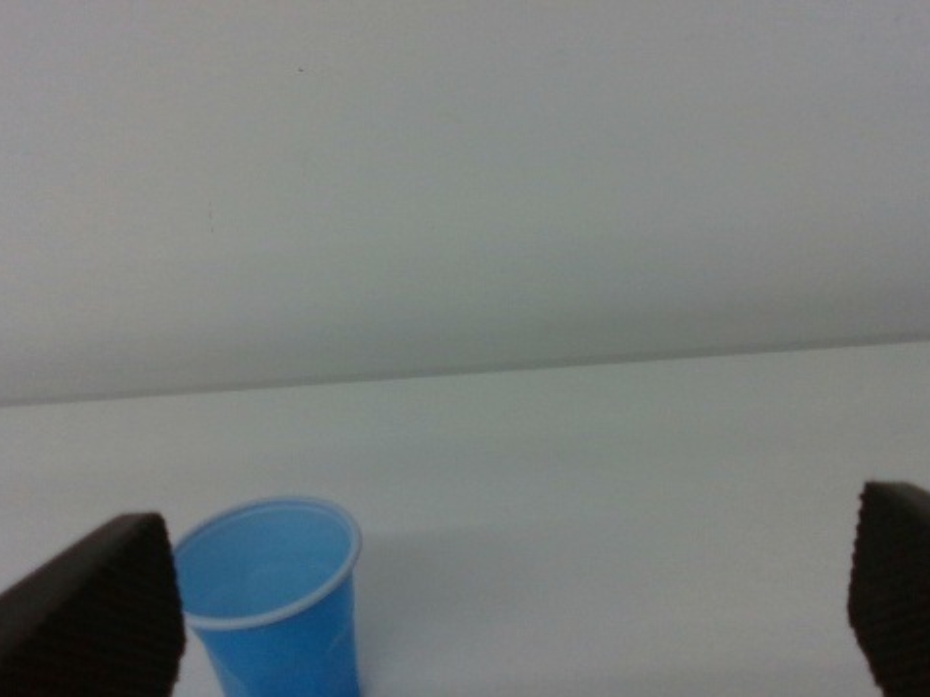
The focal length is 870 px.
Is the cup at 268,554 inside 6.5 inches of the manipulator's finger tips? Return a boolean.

False

